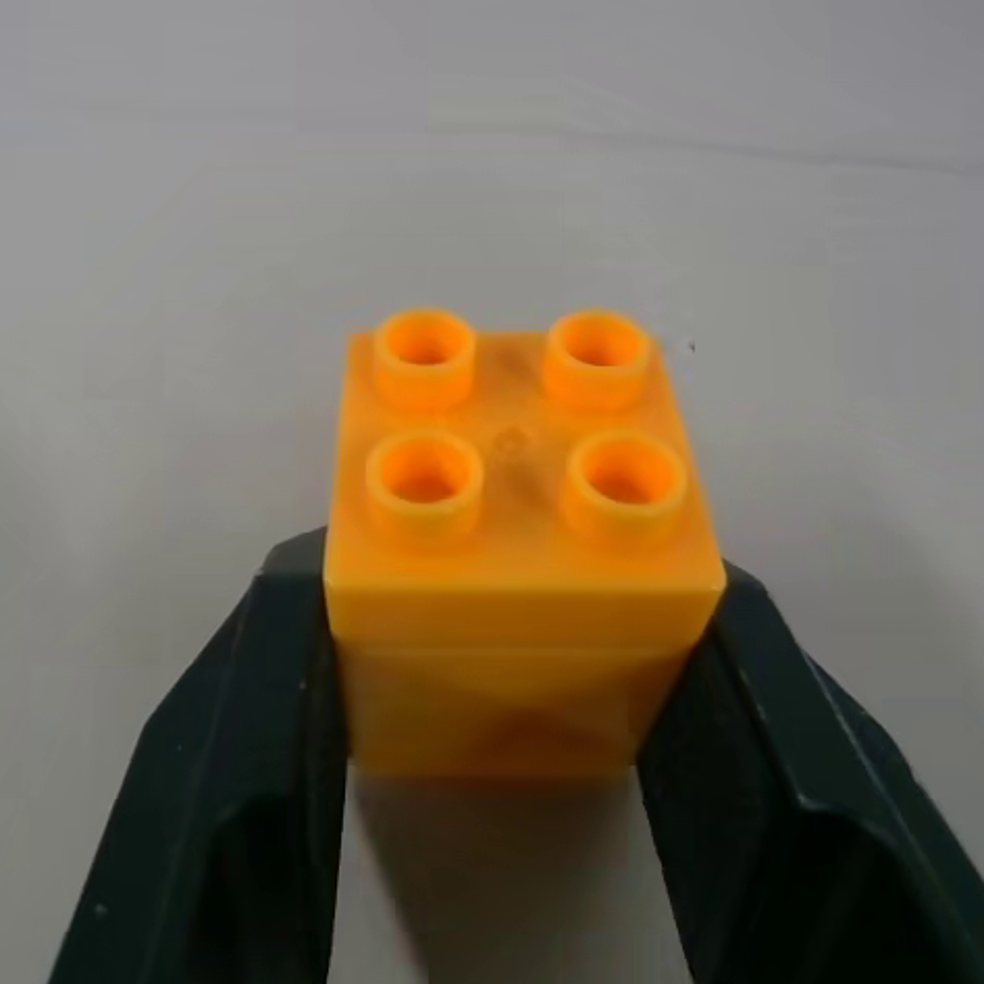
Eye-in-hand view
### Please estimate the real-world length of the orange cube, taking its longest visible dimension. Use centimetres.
4.6 centimeters

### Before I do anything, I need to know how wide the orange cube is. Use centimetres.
3.2 centimeters

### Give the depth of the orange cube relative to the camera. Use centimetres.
6.7 centimeters

